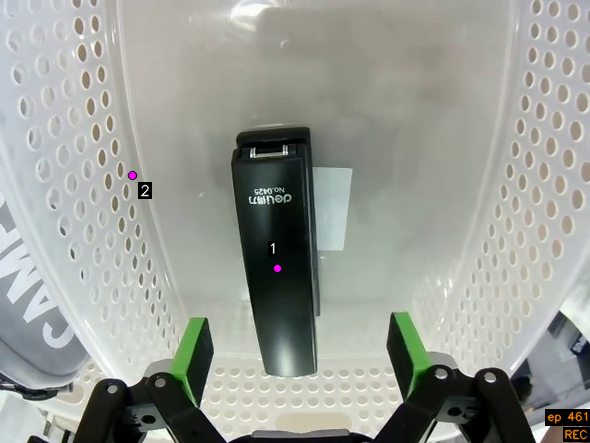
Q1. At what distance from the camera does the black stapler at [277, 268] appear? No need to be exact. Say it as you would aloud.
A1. Fourteen centimetres

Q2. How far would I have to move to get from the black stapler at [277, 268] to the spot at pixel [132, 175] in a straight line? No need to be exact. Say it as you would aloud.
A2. Nine centimetres

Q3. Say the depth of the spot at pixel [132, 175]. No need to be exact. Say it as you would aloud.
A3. Fifteen centimetres

